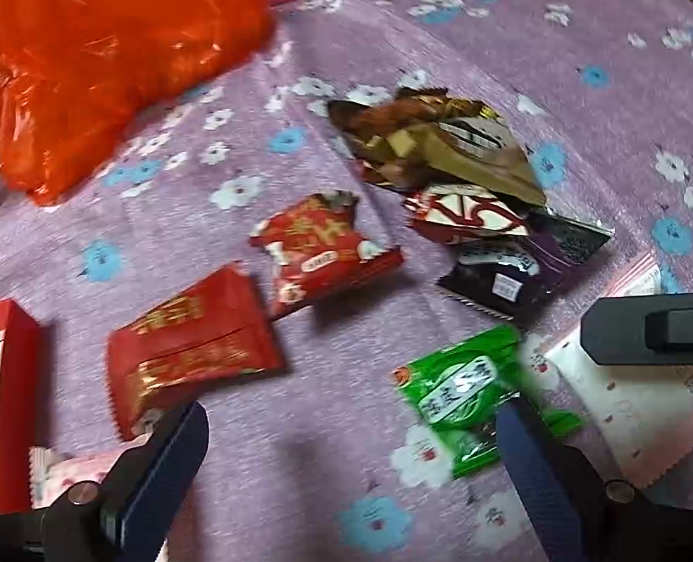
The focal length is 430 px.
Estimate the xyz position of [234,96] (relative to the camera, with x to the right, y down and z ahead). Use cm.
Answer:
(-7.8, -12.8, 27.6)

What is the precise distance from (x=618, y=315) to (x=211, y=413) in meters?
0.145

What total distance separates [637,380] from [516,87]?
0.617ft

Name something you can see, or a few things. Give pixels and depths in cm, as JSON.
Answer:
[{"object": "crumpled red plastic bag", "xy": [91, 29], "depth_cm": 22.1}, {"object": "purple flowered worktop cloth", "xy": [620, 56], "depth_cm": 24.7}, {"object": "red-rimmed white box", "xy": [21, 359], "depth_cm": 16.8}, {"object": "purple floral cloth", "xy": [444, 36], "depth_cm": 28.0}]

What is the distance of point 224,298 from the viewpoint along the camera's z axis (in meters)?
0.171

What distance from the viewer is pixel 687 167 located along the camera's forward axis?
0.183 m

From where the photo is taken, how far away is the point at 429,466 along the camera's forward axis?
13.5 centimetres

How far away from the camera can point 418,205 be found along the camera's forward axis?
0.152 metres

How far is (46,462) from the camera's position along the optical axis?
0.136m

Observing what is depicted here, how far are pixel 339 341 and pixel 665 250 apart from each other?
152 millimetres

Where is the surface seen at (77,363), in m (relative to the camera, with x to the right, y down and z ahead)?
(-0.130, 0.039, 0.179)

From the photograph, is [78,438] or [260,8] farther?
[260,8]

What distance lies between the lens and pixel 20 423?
151mm

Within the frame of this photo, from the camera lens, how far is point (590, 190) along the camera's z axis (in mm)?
178

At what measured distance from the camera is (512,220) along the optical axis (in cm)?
14.3

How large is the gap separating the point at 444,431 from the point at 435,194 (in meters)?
0.084

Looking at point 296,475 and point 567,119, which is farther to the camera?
point 567,119

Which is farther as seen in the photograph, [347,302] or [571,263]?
[347,302]
